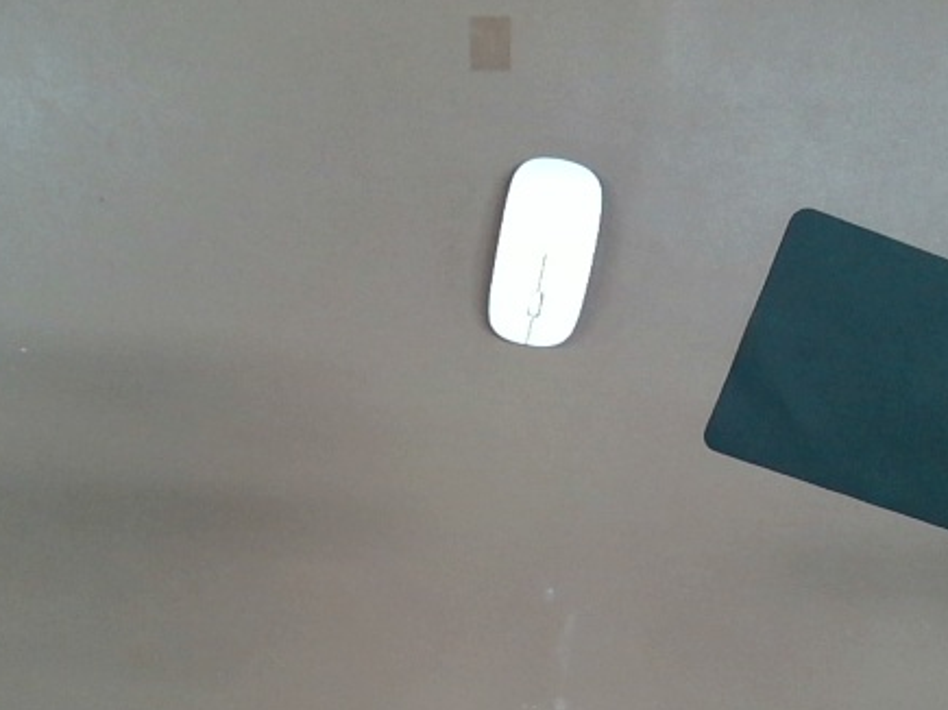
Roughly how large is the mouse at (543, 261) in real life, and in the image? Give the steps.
Real size ~ 11.2 cm
Opposite edges: (528, 345), (562, 159)
Apparent size = sqrt((562 - 528)**2 + (345 - 159)**2) = 189 px
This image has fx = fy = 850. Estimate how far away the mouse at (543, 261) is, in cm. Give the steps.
Depth = focal length * real size / apparent size = 850 * 11.2 / 189 = 50.4 cm
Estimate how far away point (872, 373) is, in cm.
54.3
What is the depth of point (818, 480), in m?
0.562
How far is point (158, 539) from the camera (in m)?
0.565
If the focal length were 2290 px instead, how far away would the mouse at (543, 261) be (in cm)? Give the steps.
Depth = focal length * real size / apparent size = 2290 * 11.2 / 189 = 135.7 cm
